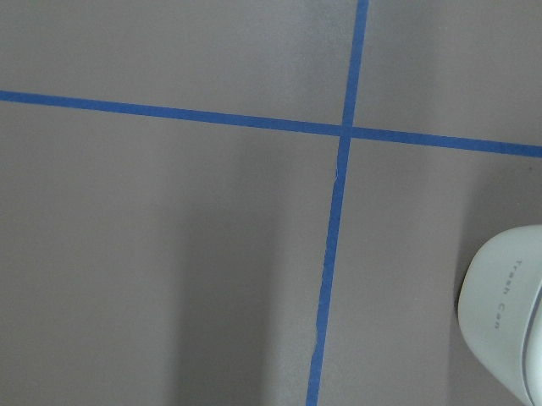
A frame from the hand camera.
**Question:** What's the distance from my viewpoint to the surface at x=270, y=177, in centimeters? Use a full sentence.
**Answer:** Along the camera's viewing axis, the surface at x=270, y=177 is 36.6 cm out.

**Question:** What's the distance from my viewpoint to the surface at x=495, y=320, in centimeters? Use a full sentence.
**Answer:** Along the camera's viewing axis, the surface at x=495, y=320 is 25.9 cm out.

**Question:** What's the distance from my viewpoint to the surface at x=362, y=98, in centimeters? Use a full sentence.
**Answer:** Along the camera's viewing axis, the surface at x=362, y=98 is 36.1 cm out.

**Question:** What's the distance from my viewpoint to the surface at x=227, y=44, in centimeters? Use a full sentence.
**Answer:** Along the camera's viewing axis, the surface at x=227, y=44 is 37.4 cm out.

**Question:** What's the distance from my viewpoint to the surface at x=301, y=314, in centimeters? Use a full sentence.
**Answer:** Along the camera's viewing axis, the surface at x=301, y=314 is 36.0 cm out.

**Question:** What's the distance from my viewpoint to the surface at x=69, y=164, in centimeters? Use a full sentence.
**Answer:** Along the camera's viewing axis, the surface at x=69, y=164 is 38.5 cm out.

